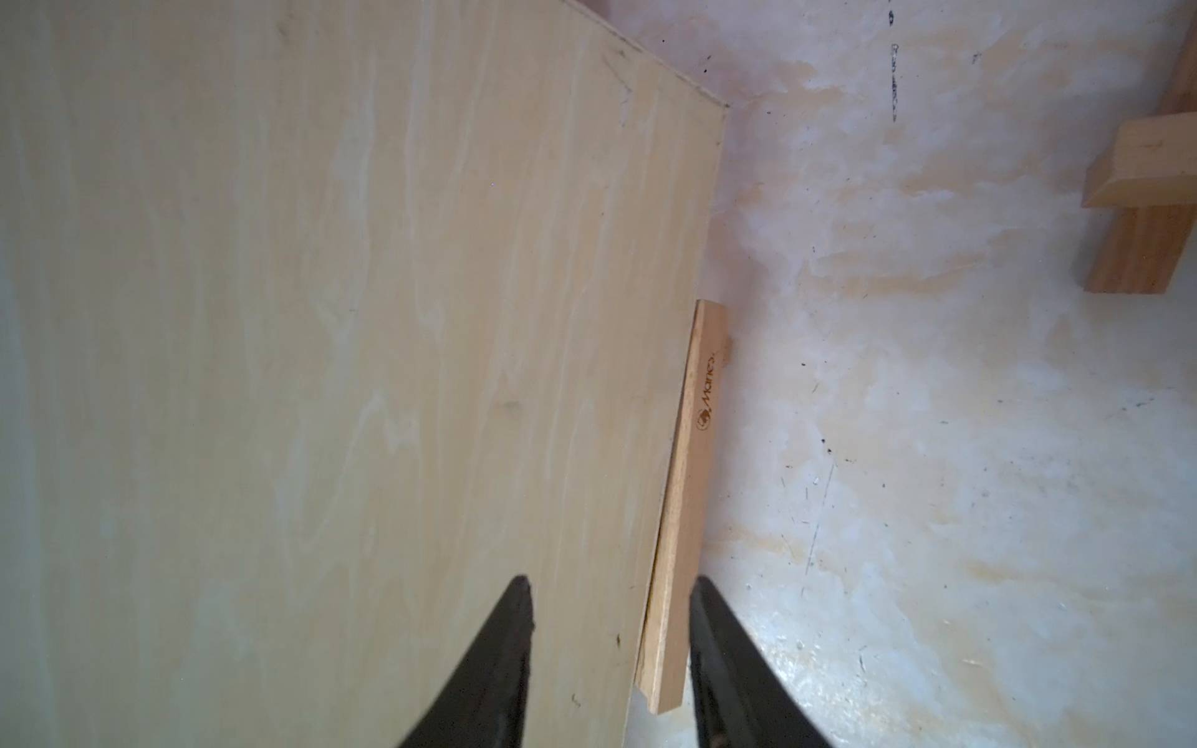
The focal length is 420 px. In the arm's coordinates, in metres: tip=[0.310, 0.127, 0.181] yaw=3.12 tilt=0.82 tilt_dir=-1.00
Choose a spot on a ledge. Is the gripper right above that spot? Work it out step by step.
Ledge: pixel (686, 506)
Spot straight below the gripper: (759, 516)
Offset right in the picture ≈ -0.027 m
Offset up in the picture ≈ 0.007 m
Picture right, in the arm's axes = (cos(yaw), sin(yaw)) = (cos(3.12), sin(3.12)) = (-1.000, 0.022)
Picture up, in the arm's axes = (-sin(yaw), cos(yaw)) = (-0.022, -1.000)
Move = offset right × picture right + offset up × picture up = -0.027 × (-1.000, 0.022) + 0.007 × (-0.022, -1.000) = (0.027, -0.008) m
New position = tip + move = (0.310, 0.127) + (0.027, -0.008) = (0.337, 0.119) m
Length of the move = √(0.027² + (-0.008)²) = 0.028 m
Lined up (within 0.02 m)? 0.028 ≥ 0.02, so no
